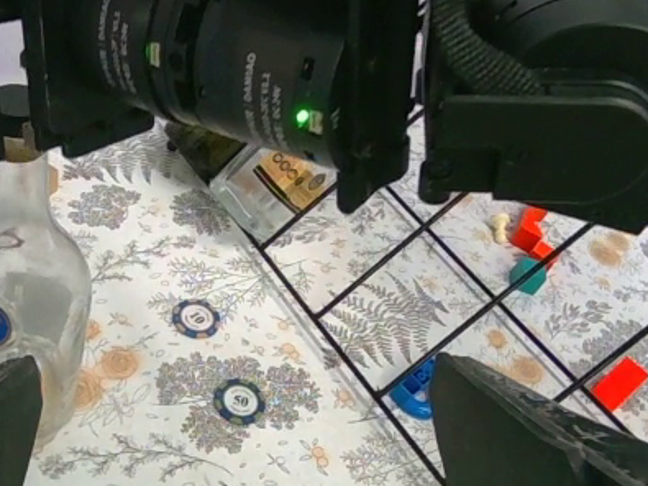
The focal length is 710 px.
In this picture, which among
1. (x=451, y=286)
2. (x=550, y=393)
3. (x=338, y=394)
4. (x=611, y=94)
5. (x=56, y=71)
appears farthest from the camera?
(x=451, y=286)

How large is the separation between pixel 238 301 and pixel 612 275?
0.44m

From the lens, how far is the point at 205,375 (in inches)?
21.36

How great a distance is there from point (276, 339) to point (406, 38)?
1.371 ft

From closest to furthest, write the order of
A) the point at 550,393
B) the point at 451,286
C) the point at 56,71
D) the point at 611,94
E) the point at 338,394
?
the point at 611,94
the point at 56,71
the point at 338,394
the point at 550,393
the point at 451,286

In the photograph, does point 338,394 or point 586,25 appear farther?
point 338,394

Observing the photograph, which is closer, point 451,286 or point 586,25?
point 586,25

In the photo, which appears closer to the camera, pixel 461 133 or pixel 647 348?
pixel 461 133

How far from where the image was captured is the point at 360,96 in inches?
7.92

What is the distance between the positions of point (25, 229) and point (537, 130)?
0.27 metres

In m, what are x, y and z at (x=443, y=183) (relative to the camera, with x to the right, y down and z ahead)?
(0.032, -0.016, 0.201)

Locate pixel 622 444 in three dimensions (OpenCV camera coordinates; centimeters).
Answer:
(4.0, 2.7, 9.8)

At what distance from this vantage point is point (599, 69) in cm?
18.6

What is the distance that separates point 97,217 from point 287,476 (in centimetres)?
28.8

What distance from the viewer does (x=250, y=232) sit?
2.084ft

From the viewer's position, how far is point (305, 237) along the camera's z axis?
694 mm

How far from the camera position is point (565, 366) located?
68.5 centimetres

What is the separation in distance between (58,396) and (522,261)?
493 mm

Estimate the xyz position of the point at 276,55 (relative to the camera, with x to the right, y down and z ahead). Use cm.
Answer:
(-1.4, -5.2, 19.9)

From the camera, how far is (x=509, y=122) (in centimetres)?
18.4

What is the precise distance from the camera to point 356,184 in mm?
220

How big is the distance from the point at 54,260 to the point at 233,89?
206 mm

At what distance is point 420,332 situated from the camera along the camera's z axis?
653 mm
